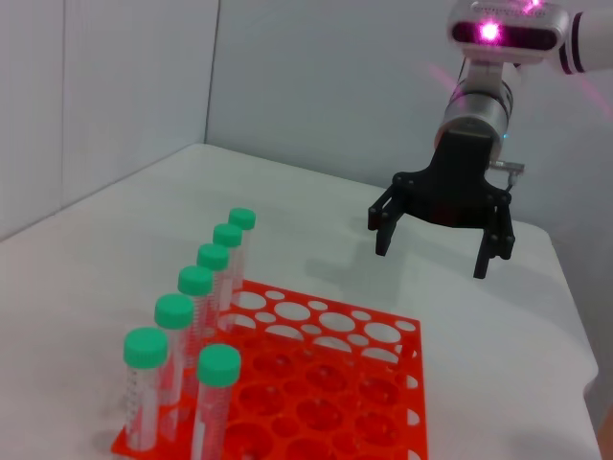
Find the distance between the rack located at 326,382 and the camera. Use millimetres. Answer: ~405 millimeters.
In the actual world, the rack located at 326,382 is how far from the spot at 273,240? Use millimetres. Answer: ~317 millimeters.
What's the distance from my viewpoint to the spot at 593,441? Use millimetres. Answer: ~481 millimeters.
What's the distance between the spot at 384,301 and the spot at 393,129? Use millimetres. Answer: ~399 millimeters.
